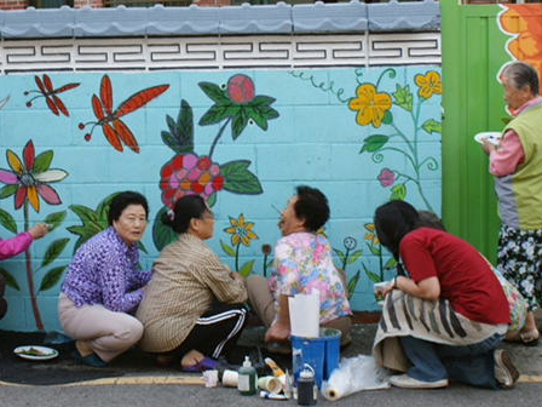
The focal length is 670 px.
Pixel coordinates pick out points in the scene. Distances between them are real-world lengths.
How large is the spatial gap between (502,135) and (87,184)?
2776 millimetres

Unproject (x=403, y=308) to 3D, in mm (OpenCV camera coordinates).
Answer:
(706, 561, 3650)

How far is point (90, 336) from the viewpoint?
3.88 metres

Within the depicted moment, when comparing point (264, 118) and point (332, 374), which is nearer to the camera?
point (332, 374)

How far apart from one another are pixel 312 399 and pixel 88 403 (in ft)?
3.79

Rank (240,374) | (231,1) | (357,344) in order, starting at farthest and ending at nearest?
(231,1)
(357,344)
(240,374)

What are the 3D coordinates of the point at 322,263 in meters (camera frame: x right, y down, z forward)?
(0.30, 0.35, 4.00)

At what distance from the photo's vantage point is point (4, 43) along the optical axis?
456 centimetres

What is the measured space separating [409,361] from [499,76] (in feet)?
7.21

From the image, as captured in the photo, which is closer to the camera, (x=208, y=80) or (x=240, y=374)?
(x=240, y=374)

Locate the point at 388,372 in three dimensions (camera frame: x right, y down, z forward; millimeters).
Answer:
(666, 958, 3861)

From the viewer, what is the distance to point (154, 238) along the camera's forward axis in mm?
4684

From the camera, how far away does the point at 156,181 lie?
4655mm

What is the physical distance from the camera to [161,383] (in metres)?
3.73

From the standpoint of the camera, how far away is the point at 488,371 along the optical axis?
146 inches

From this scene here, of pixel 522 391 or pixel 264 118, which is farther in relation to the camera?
pixel 264 118

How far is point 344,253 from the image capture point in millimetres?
4758

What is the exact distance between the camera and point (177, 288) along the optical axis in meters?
3.85

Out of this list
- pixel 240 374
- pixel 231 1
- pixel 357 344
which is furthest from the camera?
pixel 231 1

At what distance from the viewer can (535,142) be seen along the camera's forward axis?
4.26m

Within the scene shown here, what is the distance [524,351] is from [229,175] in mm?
2212

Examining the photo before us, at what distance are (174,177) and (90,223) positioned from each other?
0.68m

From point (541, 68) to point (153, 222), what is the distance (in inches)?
115
